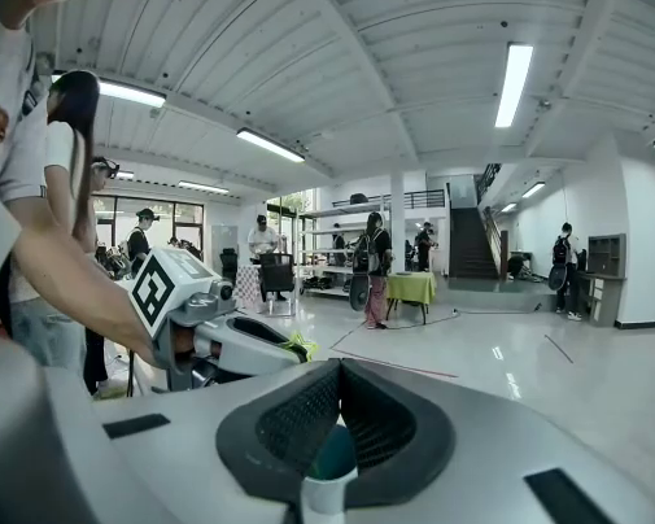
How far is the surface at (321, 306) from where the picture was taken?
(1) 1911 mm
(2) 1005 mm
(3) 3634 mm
3
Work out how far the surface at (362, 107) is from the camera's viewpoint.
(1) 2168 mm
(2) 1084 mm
1
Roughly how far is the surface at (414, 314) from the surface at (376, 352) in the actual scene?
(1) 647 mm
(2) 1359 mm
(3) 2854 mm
2
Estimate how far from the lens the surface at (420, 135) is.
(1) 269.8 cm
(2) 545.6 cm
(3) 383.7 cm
1
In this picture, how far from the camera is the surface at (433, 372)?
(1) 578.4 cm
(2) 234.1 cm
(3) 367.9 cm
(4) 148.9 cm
4
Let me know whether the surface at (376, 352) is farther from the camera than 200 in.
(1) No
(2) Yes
1
